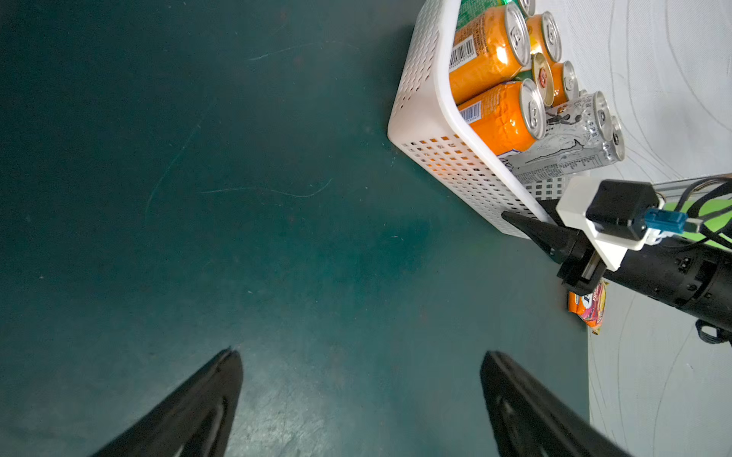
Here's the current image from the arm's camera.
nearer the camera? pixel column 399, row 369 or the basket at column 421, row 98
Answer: Going with the basket at column 421, row 98.
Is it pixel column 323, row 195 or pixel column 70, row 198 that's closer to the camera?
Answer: That's pixel column 70, row 198.
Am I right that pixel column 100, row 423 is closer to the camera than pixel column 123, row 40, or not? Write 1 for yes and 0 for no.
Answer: 1
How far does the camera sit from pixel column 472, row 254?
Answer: It's about 0.366 m away.
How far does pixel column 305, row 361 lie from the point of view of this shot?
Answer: Looks like 0.210 m.
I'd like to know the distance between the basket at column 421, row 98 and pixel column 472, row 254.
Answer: approx 0.230 m
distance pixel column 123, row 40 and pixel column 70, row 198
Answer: 0.097 m or so.
